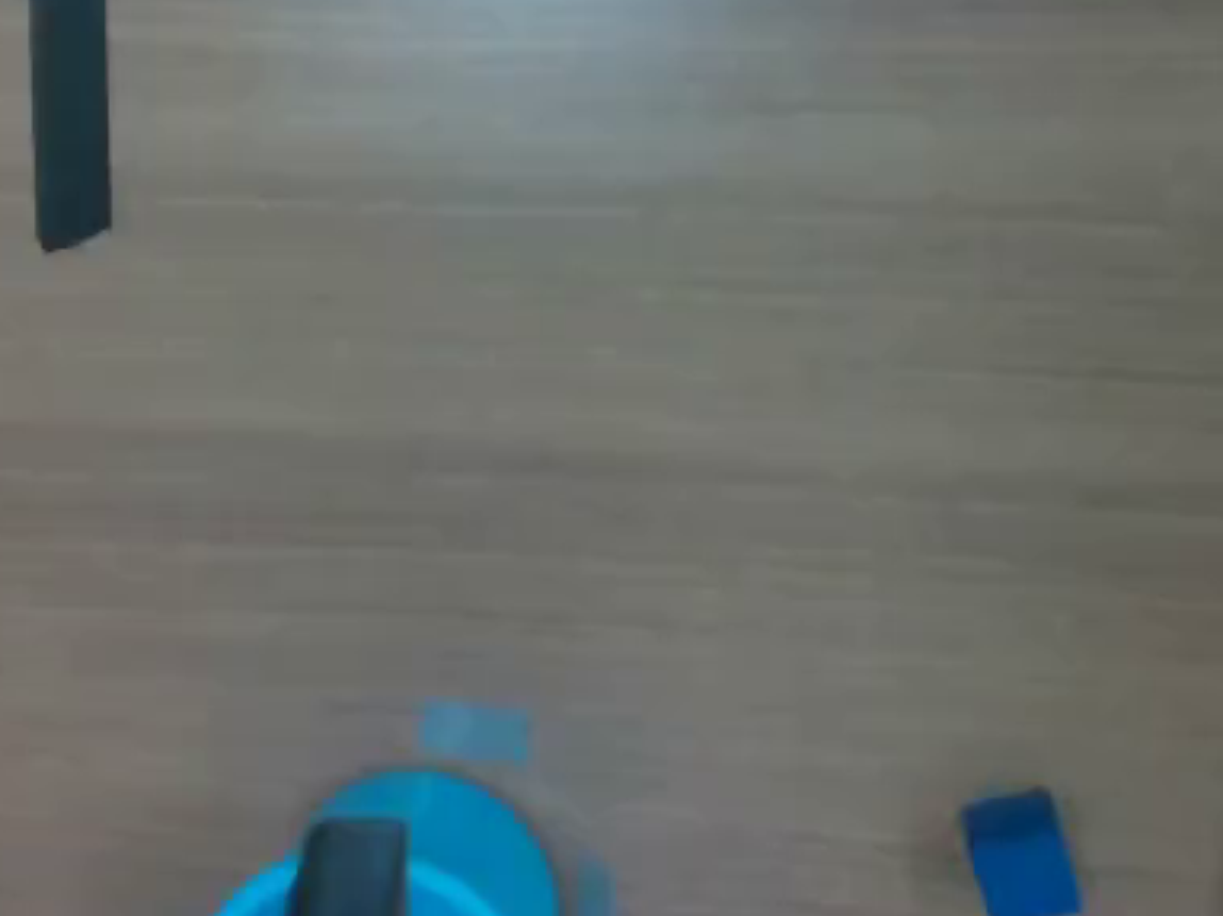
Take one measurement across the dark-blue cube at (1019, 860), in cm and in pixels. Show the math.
True size: about 2.5 cm
Edge pixels: (975, 873), (1064, 848)
Apparent size = sqrt((1064 - 975)^2 + (873 - 848)^2) = 92 px
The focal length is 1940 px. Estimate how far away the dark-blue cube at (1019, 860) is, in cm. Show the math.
Depth = focal length * true size / apparent size = 1940 * 2.5 / 92 = 52.7 cm
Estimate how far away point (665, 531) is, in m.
0.57
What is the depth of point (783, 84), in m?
0.55
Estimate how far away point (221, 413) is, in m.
0.58
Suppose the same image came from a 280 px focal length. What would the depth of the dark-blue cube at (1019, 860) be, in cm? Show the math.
Depth = focal length * true size / apparent size = 280 * 2.5 / 92 = 7.6 cm
